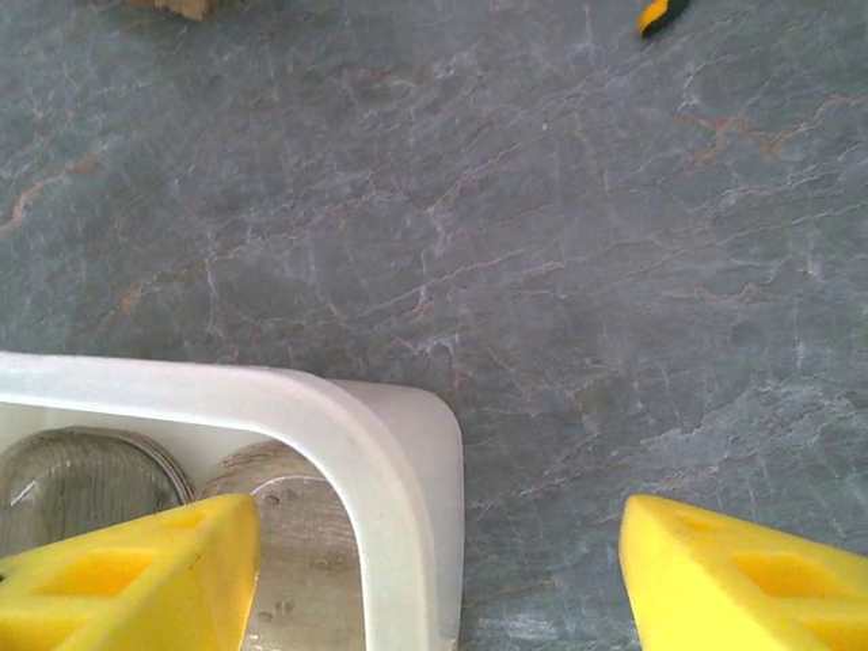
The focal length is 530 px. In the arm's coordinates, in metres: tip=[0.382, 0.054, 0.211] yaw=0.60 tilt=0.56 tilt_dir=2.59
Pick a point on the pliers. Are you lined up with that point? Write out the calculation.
Pliers: at (653, 23)
Spot straight below the gripper: (532, 405)
Gap right in the image ≈ 0.064 m
Gap up in the image ≈ 0.191 m
Image right, in the arm's axes = (cos(yaw), sin(yaw)) = (cos(0.60), sin(0.60)) = (0.825, 0.565)
Image up, in the arm's axes = (-sin(yaw), cos(yaw)) = (-0.565, 0.825)
Move = gap right · image right + gap up · image up = 0.064 · (0.825, 0.565) + 0.191 · (-0.565, 0.825) = (-0.055, 0.194) m
Goal = tip + move = (0.382, 0.054) + (-0.055, 0.194) = (0.327, 0.248) m
Length of the move = √((-0.055)² + 0.194²) = 0.202 m
Lined up (within 0.02 m)? 0.202 ≥ 0.02, so no
